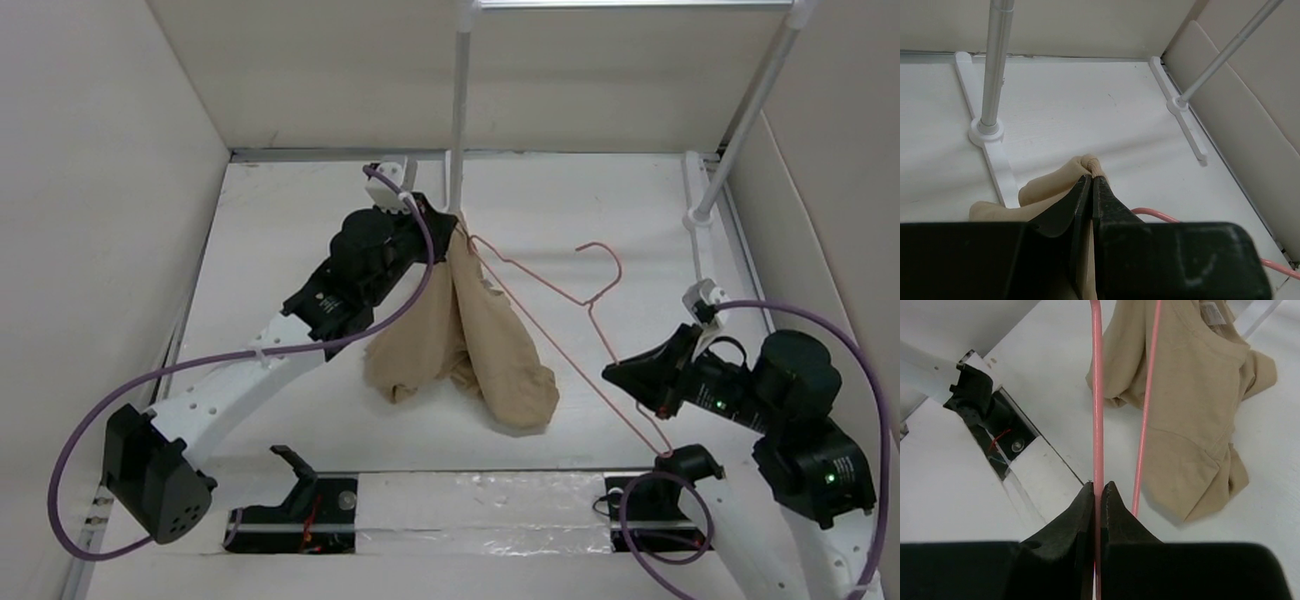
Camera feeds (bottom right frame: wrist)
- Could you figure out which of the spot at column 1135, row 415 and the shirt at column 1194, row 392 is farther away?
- The spot at column 1135, row 415.
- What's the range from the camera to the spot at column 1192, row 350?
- 35.2 centimetres.
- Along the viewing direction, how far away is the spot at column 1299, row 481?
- 36.8 centimetres.
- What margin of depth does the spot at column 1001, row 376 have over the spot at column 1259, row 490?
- 35.1 centimetres.
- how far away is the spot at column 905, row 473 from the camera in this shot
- 75.7 centimetres.
